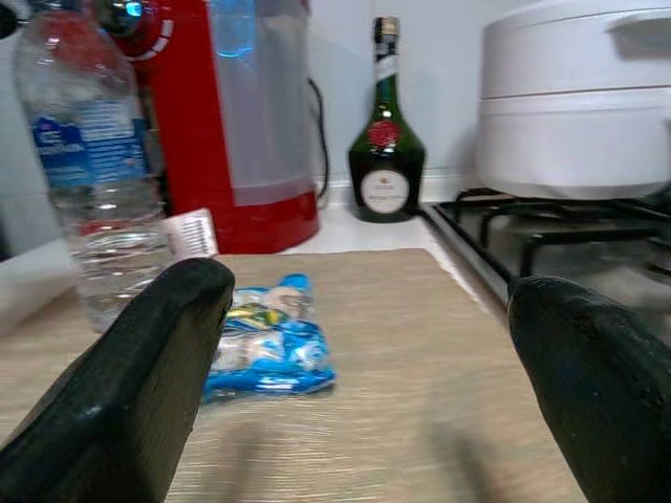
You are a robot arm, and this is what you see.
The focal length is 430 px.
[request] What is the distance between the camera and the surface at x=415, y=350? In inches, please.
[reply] Around 9.4 in.
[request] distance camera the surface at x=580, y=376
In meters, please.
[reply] It's about 0.073 m away.
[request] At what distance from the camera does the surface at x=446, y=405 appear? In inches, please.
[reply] Looks like 7.5 in.
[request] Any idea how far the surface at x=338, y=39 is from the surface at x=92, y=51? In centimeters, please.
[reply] Around 39.2 cm, point to point.
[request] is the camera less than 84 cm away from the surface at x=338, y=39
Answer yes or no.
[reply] Yes
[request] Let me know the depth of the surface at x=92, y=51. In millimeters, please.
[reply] About 241 mm.
